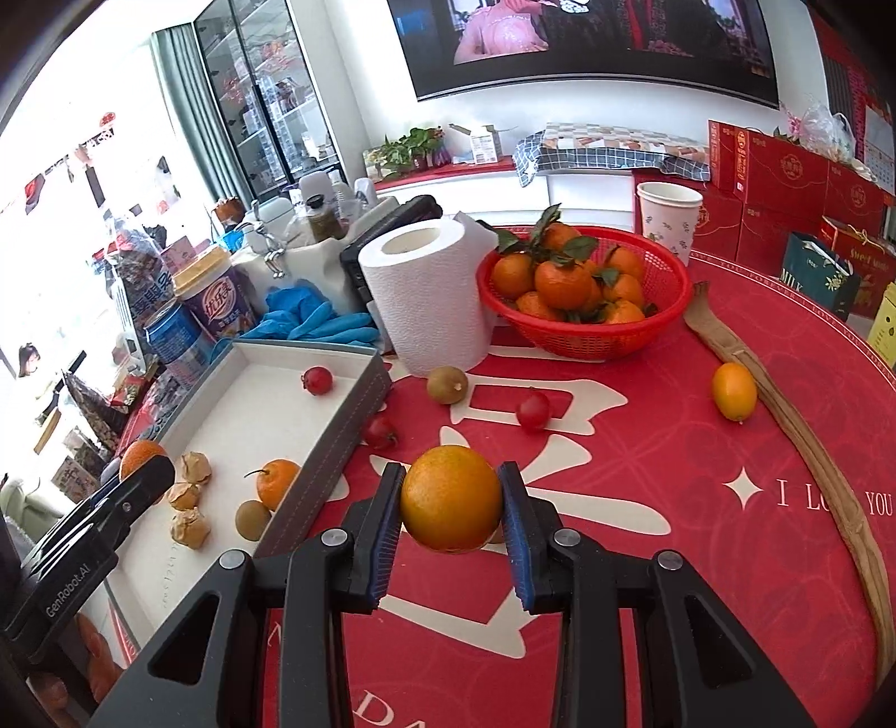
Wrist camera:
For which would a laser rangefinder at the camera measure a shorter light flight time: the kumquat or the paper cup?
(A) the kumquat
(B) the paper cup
(A) the kumquat
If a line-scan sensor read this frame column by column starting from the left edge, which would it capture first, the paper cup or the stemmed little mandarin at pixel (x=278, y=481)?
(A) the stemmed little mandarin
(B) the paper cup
(A) the stemmed little mandarin
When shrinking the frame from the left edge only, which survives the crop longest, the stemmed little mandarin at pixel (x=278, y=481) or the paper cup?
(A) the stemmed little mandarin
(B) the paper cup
(B) the paper cup
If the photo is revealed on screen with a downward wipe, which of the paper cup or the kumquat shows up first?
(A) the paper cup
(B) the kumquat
(A) the paper cup
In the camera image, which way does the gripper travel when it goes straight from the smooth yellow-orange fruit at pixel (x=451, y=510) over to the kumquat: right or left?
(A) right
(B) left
(A) right
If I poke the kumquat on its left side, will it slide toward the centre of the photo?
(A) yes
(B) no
(B) no
